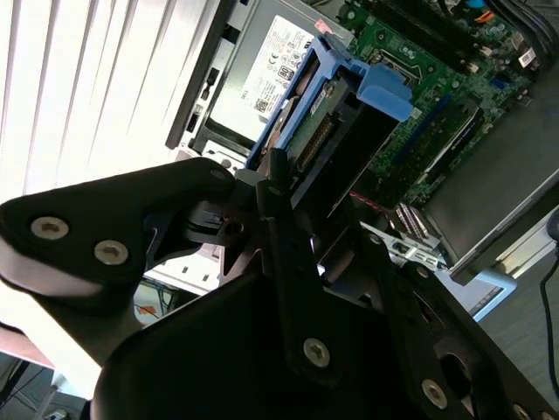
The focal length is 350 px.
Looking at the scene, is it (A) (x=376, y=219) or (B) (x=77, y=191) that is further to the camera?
(A) (x=376, y=219)

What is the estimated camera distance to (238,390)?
0.06 meters

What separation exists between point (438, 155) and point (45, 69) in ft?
1.64

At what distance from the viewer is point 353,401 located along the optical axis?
67 millimetres

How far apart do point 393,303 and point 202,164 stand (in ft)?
0.23

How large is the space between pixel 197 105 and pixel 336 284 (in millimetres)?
222

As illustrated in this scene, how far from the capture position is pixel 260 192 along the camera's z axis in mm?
112

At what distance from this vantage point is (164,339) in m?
0.06

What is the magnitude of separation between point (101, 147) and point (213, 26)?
1.053 ft

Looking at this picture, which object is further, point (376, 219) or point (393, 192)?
point (393, 192)

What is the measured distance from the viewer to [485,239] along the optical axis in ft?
1.19

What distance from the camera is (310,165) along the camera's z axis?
132 mm

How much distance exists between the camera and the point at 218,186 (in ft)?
0.34

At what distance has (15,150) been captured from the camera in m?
0.50

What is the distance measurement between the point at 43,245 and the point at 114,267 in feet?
0.04

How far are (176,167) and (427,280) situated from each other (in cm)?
8.9

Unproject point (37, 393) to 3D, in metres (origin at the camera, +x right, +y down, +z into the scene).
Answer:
(-1.546, 1.187, 2.196)

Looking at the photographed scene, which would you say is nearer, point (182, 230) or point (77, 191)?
point (77, 191)

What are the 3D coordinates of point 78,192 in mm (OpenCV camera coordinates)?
(-46, -3, 79)

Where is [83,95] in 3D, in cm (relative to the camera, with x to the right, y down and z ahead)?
(-26.1, -14.9, 45.7)

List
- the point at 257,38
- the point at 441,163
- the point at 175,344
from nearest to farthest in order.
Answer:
the point at 175,344 < the point at 257,38 < the point at 441,163

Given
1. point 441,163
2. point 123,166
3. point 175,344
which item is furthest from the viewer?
point 123,166

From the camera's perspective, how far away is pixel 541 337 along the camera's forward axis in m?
2.02
